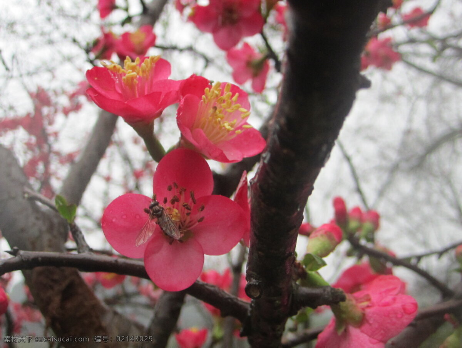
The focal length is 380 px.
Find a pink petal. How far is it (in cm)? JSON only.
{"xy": [244, 204], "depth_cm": 8.7}
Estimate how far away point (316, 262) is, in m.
0.097
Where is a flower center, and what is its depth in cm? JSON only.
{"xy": [221, 114], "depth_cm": 9.3}
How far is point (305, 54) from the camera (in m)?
0.050
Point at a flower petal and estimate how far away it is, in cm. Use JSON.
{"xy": [125, 223], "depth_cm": 8.2}
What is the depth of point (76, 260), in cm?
8.9
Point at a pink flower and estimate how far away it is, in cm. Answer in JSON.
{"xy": [184, 213], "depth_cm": 8.9}
